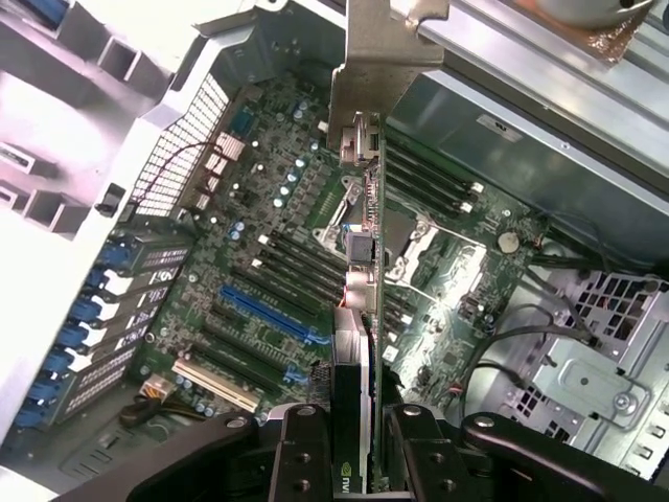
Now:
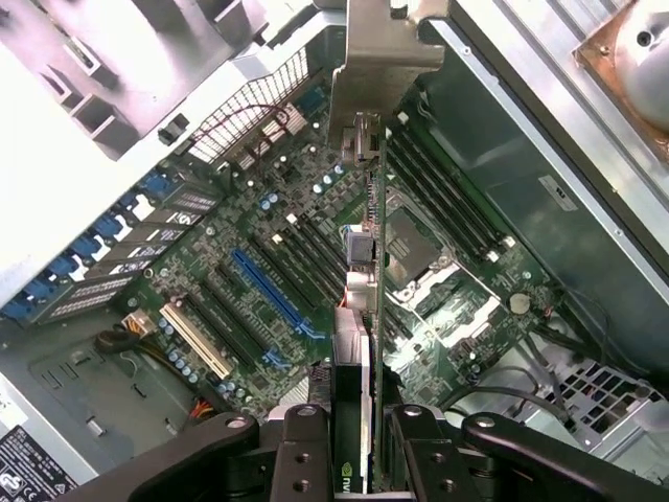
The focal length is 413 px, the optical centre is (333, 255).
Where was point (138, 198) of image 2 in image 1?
[106, 274]
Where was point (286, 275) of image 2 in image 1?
[279, 294]
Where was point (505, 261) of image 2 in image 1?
[481, 207]
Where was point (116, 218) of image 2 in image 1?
[92, 300]
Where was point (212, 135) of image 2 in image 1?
[156, 189]
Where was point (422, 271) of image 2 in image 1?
[405, 244]
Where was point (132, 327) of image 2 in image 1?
[151, 394]
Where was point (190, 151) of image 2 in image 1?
[140, 212]
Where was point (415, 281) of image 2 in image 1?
[402, 257]
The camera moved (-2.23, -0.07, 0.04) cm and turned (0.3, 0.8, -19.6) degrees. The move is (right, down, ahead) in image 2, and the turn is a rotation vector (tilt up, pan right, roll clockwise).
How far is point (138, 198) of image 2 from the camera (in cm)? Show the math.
Match in image 1: (106, 274)
Lens distortion: small
Corrected for the turn = (106, 274) rotated by (-0.3, -0.8, 19.6) degrees = (105, 197)
Disparity in x = 105 - 138 = -33 px
Pixels from centre = 105 - 333 = -228 px
Depth = (focal length * move right - pixels from centre * move ahead) / disparity = (413 * (-2.23) - (-228) * 0.04) / (-33) = (-920.99 - (-9.12)) / (-33) = -911.87 / (-33) = 27.6 cm
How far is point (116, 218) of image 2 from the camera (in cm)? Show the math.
Match in image 1: (92, 300)
Lens distortion: small
Corrected for the turn = (92, 300) rotated by (-0.3, -0.8, 19.6) degrees = (83, 217)
Disparity in x = 83 - 116 = -33 px
Pixels from centre = 83 - 333 = -250 px
Depth = (focal length * move right - pixels from centre * move ahead) / disparity = (413 * (-2.23) - (-250) * 0.04) / (-33) = (-920.99 - (-10)) / (-33) = -910.99 / (-33) = 27.6 cm
